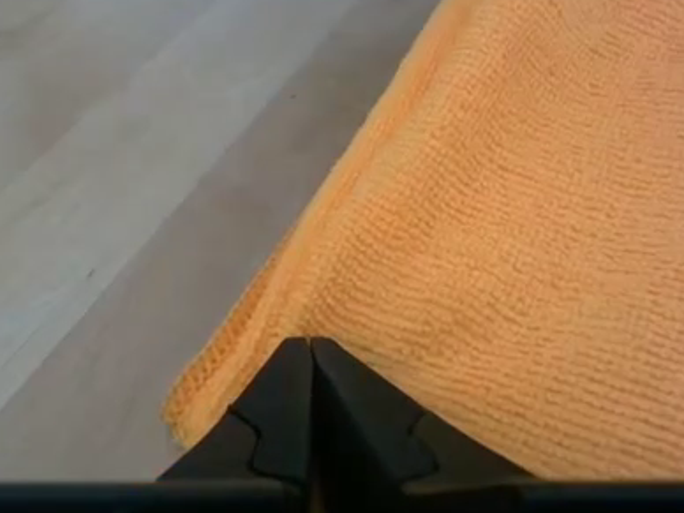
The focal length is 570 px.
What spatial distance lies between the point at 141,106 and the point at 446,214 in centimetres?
9.7

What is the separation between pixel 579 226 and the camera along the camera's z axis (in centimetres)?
13.2

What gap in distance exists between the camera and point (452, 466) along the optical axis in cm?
6.2

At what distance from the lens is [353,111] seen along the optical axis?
0.555 feet

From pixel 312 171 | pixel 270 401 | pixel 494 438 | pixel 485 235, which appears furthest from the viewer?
pixel 312 171

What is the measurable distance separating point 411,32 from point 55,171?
12.2 cm

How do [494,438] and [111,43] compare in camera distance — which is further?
[111,43]

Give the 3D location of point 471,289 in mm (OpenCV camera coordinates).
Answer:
(26, 7, 120)

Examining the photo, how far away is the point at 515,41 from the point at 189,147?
8.9 centimetres

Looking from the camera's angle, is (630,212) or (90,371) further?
(630,212)

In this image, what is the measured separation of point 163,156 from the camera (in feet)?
0.505

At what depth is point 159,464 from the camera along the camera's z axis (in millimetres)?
104

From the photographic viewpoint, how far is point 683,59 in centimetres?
16.1

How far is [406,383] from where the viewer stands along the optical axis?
0.108 m

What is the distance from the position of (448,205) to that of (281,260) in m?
0.039

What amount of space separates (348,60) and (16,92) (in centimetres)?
10.5

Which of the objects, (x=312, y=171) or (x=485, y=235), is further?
(x=312, y=171)

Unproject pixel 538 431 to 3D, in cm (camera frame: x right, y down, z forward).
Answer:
(3.4, 3.1, 10.5)

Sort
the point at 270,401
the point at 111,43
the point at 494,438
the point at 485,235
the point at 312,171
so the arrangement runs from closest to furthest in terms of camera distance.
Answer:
the point at 270,401 → the point at 494,438 → the point at 485,235 → the point at 312,171 → the point at 111,43

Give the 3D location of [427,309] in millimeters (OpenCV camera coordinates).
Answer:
(16, 11, 116)

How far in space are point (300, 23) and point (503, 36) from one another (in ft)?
0.245

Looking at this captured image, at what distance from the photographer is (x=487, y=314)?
0.117 meters

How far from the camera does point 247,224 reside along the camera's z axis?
0.141m
